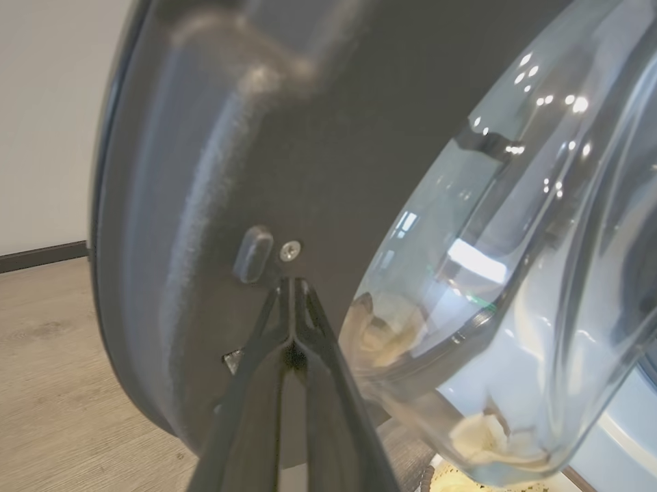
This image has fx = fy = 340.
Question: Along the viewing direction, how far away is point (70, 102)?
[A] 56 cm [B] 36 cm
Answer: A

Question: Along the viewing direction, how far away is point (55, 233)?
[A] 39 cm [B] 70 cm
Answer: B

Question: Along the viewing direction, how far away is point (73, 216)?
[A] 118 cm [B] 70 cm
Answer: B

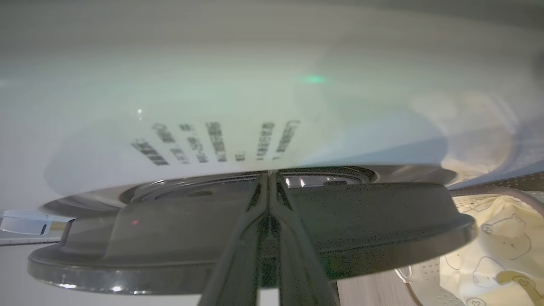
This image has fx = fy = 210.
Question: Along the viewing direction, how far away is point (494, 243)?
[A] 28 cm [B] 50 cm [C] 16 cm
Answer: A

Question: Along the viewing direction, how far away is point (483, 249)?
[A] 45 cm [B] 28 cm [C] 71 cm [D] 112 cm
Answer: B

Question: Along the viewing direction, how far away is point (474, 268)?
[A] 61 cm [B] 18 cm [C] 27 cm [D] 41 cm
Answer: C

